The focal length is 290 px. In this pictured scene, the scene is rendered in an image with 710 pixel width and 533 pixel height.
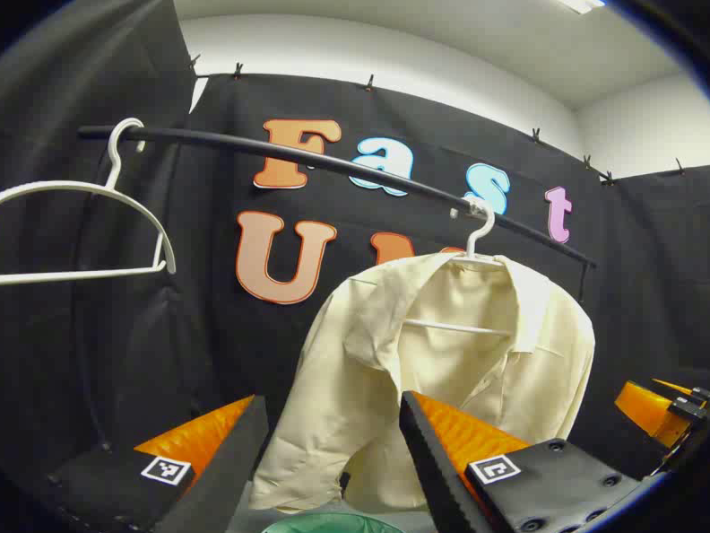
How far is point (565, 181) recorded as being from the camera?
35.39 inches

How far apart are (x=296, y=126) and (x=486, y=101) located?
0.903m

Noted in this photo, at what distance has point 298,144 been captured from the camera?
35.37 inches

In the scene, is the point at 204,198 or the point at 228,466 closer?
the point at 228,466

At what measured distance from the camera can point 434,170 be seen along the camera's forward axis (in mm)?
957

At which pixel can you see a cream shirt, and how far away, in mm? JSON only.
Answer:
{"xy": [442, 363], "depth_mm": 342}

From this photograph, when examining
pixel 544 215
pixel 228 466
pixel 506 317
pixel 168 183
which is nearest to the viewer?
pixel 228 466

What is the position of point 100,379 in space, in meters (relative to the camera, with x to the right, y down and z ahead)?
(-0.701, 0.362, 0.498)

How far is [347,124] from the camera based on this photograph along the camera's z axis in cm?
92.7

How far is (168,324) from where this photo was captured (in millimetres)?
798

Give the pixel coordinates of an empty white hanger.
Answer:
(47, 229)

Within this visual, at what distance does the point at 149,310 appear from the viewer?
0.722 meters

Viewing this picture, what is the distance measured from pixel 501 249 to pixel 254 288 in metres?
0.864

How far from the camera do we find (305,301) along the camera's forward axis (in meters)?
0.903

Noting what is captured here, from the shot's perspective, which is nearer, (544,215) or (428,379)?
(428,379)

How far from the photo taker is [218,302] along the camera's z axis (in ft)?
2.930

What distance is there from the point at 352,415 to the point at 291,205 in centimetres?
72.8

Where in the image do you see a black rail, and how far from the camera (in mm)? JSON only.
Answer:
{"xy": [316, 161], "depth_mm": 272}

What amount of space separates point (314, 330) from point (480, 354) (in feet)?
0.803

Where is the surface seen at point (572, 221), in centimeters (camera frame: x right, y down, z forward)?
(85.8, -20.0, 87.2)
